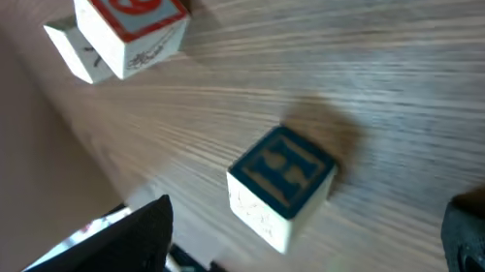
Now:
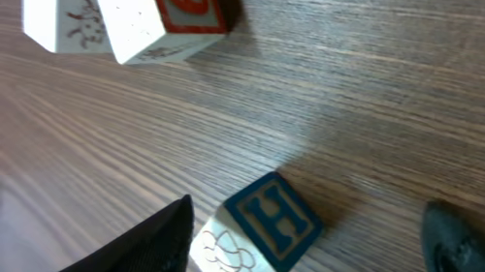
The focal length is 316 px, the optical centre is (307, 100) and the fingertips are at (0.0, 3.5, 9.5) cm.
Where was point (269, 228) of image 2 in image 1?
[275, 181]
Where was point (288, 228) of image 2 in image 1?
[297, 175]
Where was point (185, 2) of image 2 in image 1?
[134, 5]
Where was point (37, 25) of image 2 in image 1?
[74, 65]
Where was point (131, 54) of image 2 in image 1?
[121, 69]
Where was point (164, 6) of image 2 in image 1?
[114, 19]
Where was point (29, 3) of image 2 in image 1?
[61, 50]
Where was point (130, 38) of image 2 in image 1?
[112, 56]
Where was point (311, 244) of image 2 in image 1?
[320, 184]
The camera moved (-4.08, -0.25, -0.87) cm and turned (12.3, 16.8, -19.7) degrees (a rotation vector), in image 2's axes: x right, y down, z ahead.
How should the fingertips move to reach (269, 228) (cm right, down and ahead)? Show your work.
Match in image 1: (275, 181)
Lens distortion: small
With the camera's turn undone = (275, 181) rotated by (-12.3, -16.8, 19.7) degrees = (126, 233)
Parallax in x = 126 - 269 = -143 px
Pixels from centre = 126 - 307 = -181 px
Depth = (focal length * move right - pixels from centre * move ahead) / parallax = (316 * (-4.08) - (-181) * (-0.87)) / (-143) = (-1289.28 - 157.47) / (-143) = -1446.75 / (-143) = 10.1 cm
Right of the camera = (x - centre x) * depth / focal length = (269 - 307) * 10.1 / 316 = -1.2 cm
Down from the camera = (y - centre y) * depth / focal length = (228 - 100) * 10.1 / 316 = 4.1 cm
From the fingertips = (right, down, depth) - fingertips = (-1.2, 4.1, 10.1) - (0.0, 3.5, 9.5) = (-1.2, 0.6, 0.6) cm
Between the fingers? yes
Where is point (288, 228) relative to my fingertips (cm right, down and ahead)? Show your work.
Match in image 1: (297, 175)
Lens distortion: small
With the camera's turn undone = (297, 175) rotated by (-12.3, -16.8, 19.7) degrees = (155, 232)
Parallax in x = 155 - 288 = -133 px
Pixels from centre = 155 - 307 = -152 px
Depth = (focal length * move right - pixels from centre * move ahead) / parallax = (316 * (-4.08) - (-152) * (-0.87)) / (-133) = (-1289.28 - 132.24) / (-133) = -1421.52 / (-133) = 10.7 cm
Right of the camera = (x - centre x) * depth / focal length = (288 - 307) * 10.7 / 316 = -0.6 cm
Down from the camera = (y - centre y) * depth / focal length = (228 - 100) * 10.7 / 316 = 4.3 cm
From the fingertips = (right, down, depth) - fingertips = (-0.6, 4.3, 10.7) - (0.0, 3.5, 9.5) = (-0.6, 0.8, 1.2) cm
Between the fingers? maybe
